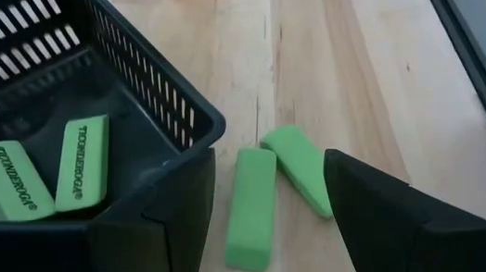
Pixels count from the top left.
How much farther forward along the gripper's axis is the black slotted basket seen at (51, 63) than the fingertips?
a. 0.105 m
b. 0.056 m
a

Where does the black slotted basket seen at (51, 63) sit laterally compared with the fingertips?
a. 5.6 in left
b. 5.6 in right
a

